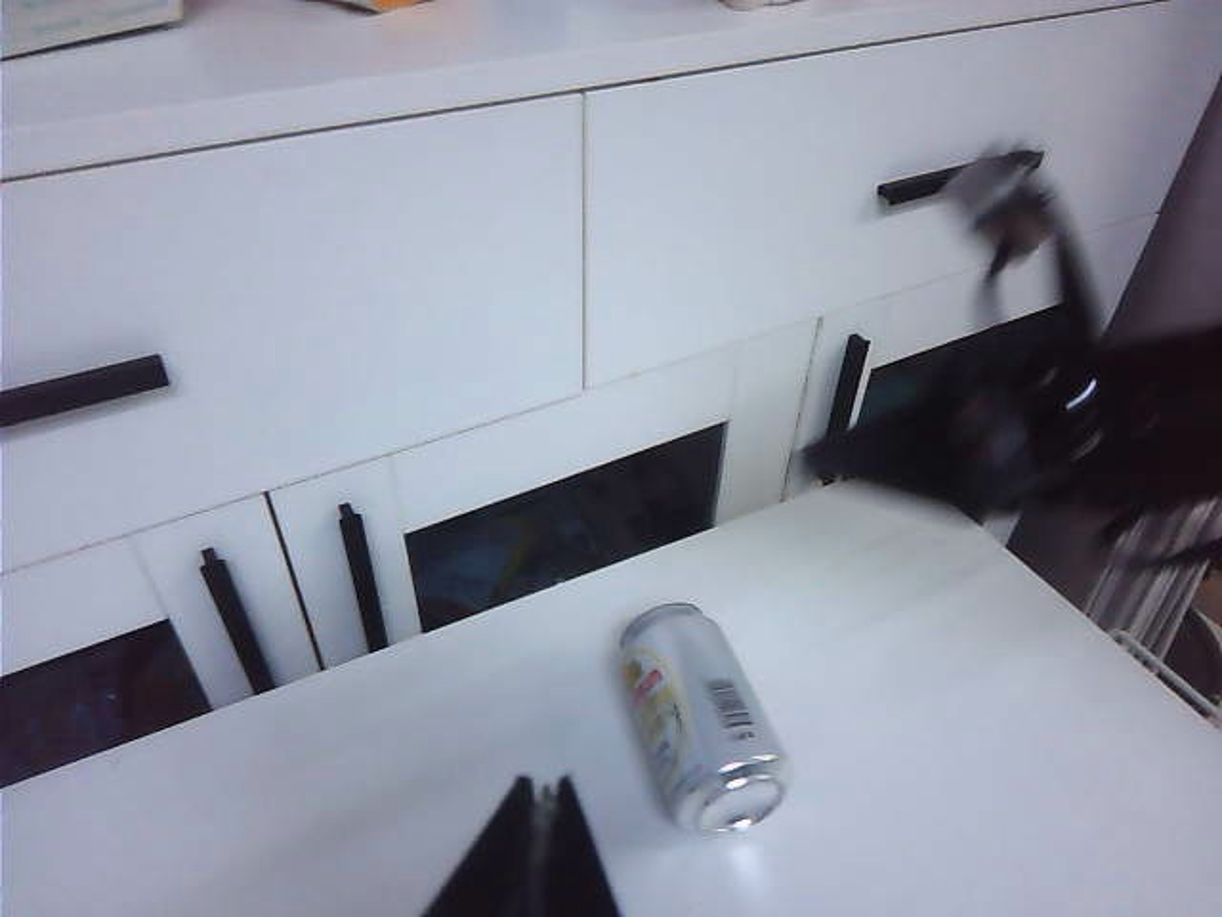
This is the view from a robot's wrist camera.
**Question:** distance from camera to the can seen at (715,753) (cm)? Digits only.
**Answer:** 43.1

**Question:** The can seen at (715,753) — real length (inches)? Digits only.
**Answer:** 4.8

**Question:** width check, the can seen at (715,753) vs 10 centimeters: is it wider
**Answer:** No.

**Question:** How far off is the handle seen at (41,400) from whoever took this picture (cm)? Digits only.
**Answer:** 38.3

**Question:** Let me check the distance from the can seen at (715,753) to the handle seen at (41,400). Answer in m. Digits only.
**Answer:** 0.350

